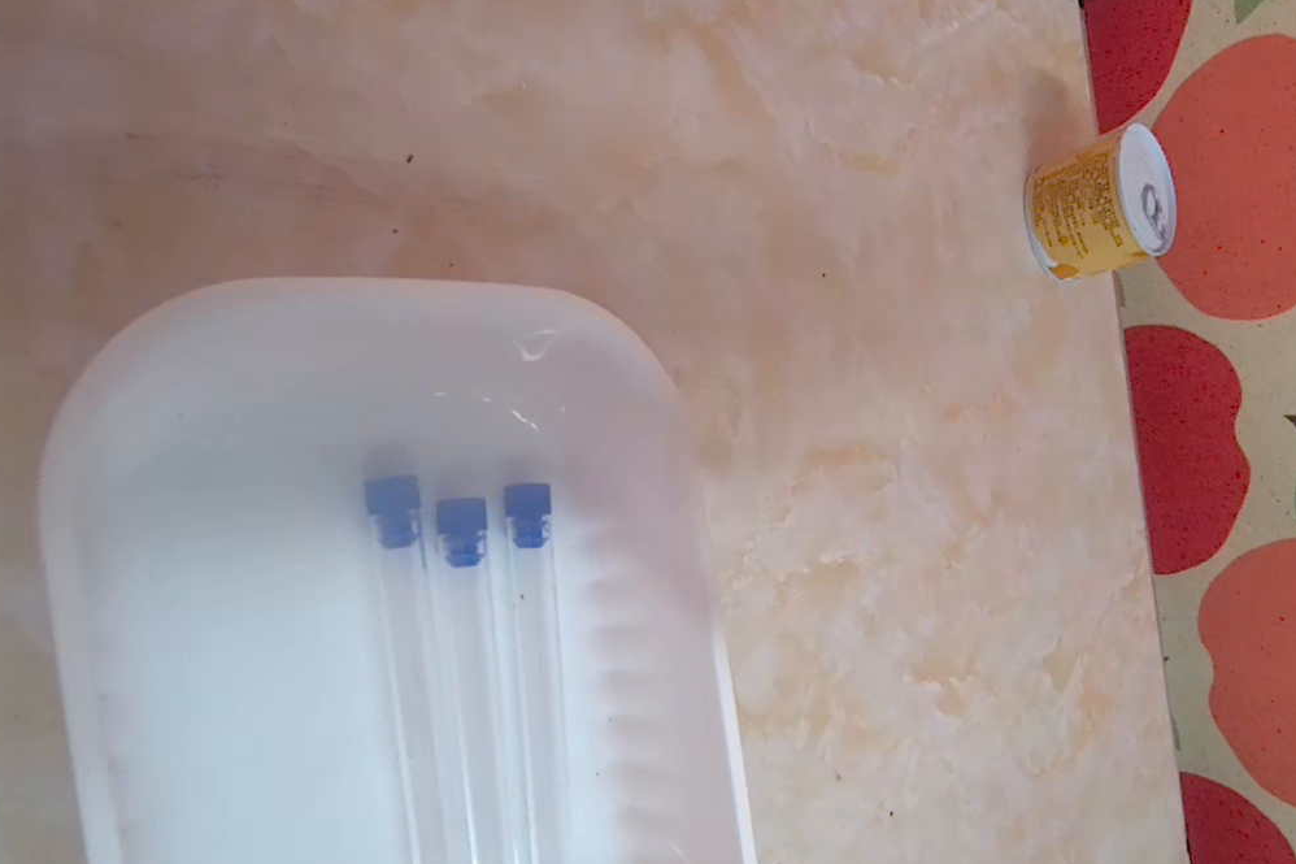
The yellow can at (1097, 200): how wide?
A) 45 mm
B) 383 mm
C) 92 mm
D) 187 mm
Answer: C
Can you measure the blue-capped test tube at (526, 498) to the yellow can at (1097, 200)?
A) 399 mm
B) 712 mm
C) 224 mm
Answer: A
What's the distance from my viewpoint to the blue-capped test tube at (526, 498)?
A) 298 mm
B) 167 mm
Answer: A
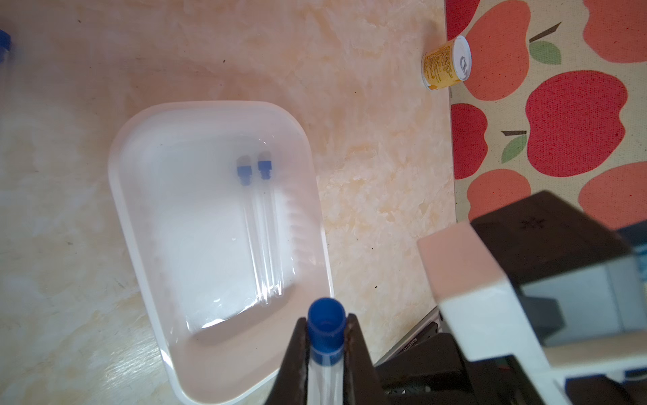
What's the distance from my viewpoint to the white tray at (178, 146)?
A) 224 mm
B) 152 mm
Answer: A
